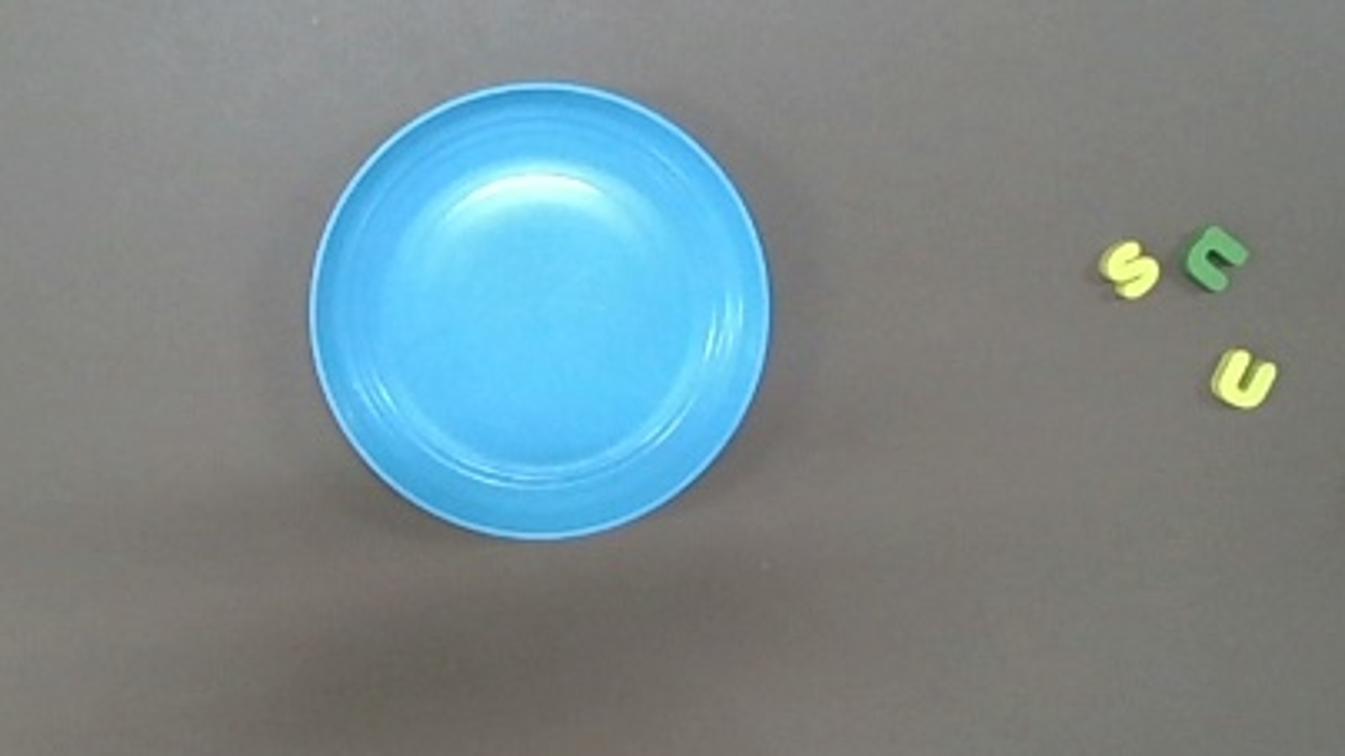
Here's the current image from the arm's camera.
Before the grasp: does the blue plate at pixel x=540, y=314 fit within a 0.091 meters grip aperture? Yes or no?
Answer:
no
